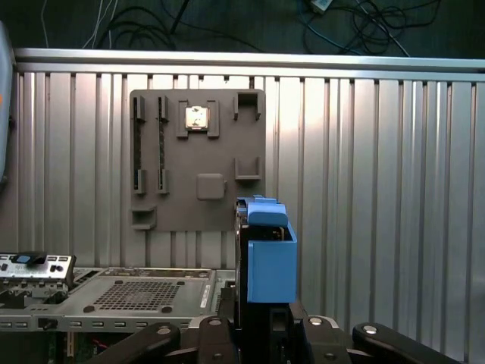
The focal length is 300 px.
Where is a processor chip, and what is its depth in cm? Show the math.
Pixel: (195, 118)
Edge pixels: (196, 106), (196, 130)
Size in pixels = 130 - 106 = 24 px
Actual size: about 3.5 cm
Depth = focal length * actual size / size in pixels = 300 * 3.5 / 24 = 43.8 cm
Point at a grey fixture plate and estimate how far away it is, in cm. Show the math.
Pixel: (197, 160)
Edge pixels: (197, 89), (197, 230)
Size in pixels = 230 - 89 = 141 px
Actual size: about 21.7 cm
Depth = focal length * actual size / size in pixels = 300 * 21.7 / 141 = 46.2 cm
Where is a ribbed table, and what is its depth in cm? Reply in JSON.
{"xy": [378, 189], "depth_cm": 47.8}
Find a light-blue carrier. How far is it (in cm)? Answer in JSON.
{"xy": [270, 265], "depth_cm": 11.3}
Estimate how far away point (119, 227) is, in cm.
47.1
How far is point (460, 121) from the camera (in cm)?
48.1
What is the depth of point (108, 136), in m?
0.468
